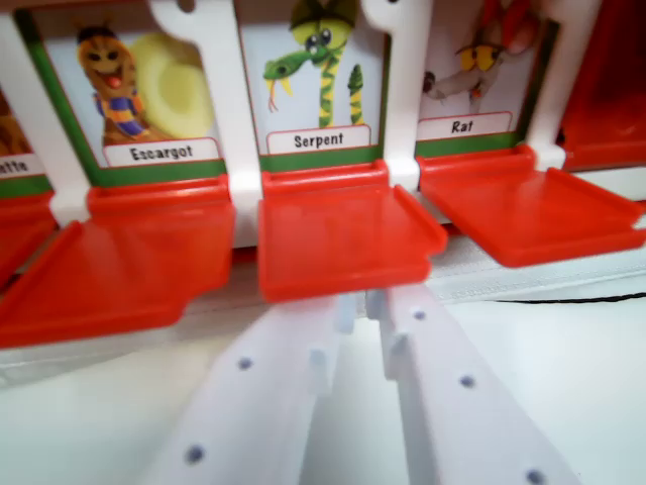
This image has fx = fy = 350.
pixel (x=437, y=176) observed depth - 2.9 inches
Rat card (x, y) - (x=480, y=71)
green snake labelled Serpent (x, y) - (x=326, y=88)
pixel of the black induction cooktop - not in this picture
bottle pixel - no bottle in this image
